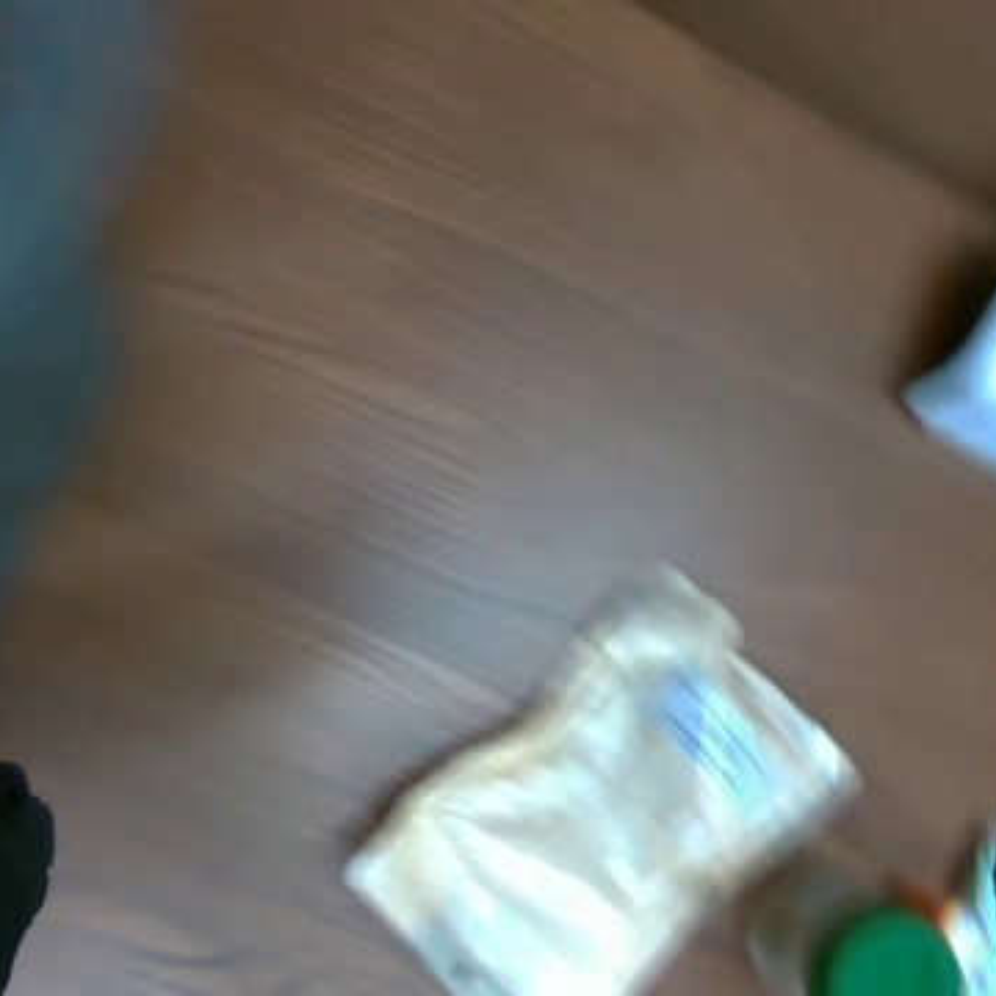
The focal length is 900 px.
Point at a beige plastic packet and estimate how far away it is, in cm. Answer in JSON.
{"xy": [549, 861], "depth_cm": 43.1}
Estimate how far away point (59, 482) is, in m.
0.42
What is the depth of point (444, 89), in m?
0.48
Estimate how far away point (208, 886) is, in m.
0.42
